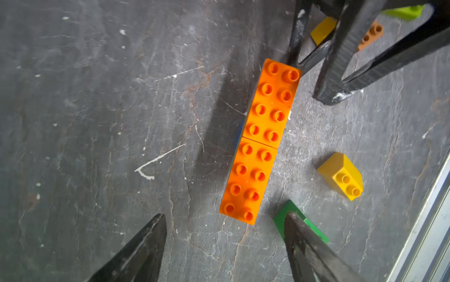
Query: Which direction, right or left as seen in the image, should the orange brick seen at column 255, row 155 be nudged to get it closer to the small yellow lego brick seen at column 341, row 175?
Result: right
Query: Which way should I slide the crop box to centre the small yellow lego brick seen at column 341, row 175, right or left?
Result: right
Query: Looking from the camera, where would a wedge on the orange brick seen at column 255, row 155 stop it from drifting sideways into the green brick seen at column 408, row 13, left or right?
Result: right
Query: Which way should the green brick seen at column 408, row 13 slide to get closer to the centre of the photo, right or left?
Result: left
